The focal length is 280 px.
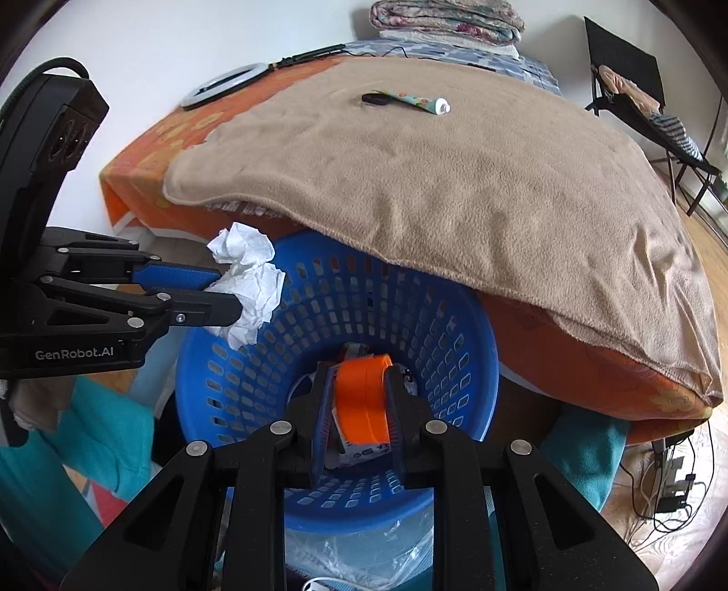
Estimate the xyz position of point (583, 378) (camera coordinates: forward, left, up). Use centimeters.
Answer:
(18.4, -20.1, -6.8)

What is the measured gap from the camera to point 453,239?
0.157m

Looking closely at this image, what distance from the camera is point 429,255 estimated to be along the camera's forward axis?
15.7 cm

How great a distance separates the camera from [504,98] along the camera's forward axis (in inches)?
11.26

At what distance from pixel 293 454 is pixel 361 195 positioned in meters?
0.161

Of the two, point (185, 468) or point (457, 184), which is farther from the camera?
point (457, 184)

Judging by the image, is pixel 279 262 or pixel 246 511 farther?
pixel 279 262

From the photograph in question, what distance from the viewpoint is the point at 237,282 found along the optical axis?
0.141 metres

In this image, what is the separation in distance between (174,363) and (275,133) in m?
0.449

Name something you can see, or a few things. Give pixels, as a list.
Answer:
- orange cap (364, 400)

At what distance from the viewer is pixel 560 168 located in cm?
19.1

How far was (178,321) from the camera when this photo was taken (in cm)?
10.4

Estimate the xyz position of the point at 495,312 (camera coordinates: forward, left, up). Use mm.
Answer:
(188, -100, -7)

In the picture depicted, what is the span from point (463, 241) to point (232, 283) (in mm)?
134

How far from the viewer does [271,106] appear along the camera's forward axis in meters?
0.299

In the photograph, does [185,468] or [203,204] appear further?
[203,204]

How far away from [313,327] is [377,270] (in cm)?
13.0

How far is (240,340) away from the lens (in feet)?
0.476
